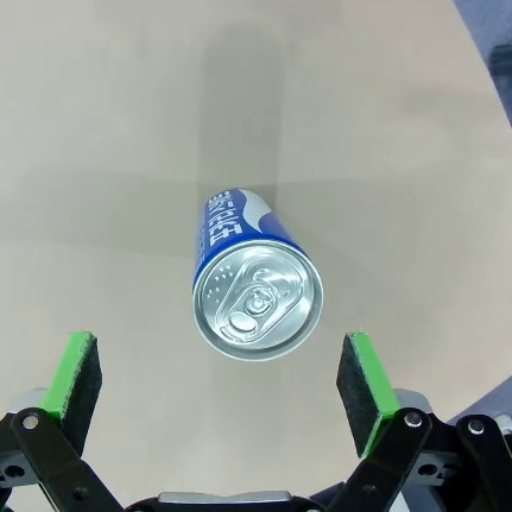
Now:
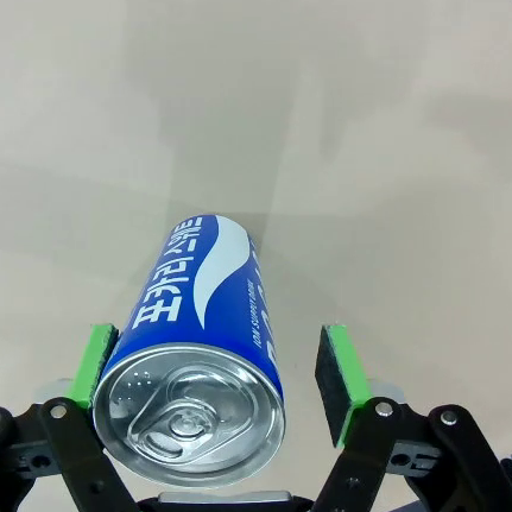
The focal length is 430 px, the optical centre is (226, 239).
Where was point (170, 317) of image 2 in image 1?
[237, 232]
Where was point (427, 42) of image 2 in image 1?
[381, 37]
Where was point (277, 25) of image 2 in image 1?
[267, 38]
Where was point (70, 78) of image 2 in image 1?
[108, 93]
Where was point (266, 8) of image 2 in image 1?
[257, 26]
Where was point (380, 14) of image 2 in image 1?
[343, 21]
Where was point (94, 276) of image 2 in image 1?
[140, 253]
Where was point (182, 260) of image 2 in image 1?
[228, 211]
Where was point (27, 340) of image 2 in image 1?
[82, 322]
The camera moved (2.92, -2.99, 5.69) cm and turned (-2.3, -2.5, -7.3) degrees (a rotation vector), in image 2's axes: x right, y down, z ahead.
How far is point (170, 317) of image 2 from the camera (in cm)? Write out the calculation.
In image 1: (237, 232)
Lens distortion: small
Without the rotation = (237, 232) rotated by (2.3, 2.5, 7.3) degrees = (258, 217)
Shift in y = 217 - 317 = -100 px
Pixels from centre = 217 - 239 = -22 px
Depth = (focal length * move down - pixels from centre * move ahead) / shift = (430 * (-2.99) - (-22) * 5.69) / (-100) = (-1285.7 - (-125.18)) / (-100) = -1160.52 / (-100) = 11.6 cm
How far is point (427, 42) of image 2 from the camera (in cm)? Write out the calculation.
In image 1: (381, 37)
Lens distortion: too large to triangulate
Estimated depth ≈ 19.4 cm
